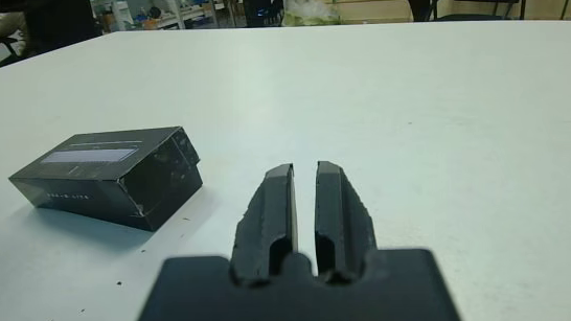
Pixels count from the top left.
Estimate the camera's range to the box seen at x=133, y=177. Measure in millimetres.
About 166 millimetres from the camera.
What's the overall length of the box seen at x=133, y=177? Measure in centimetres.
Around 12.5 centimetres long.
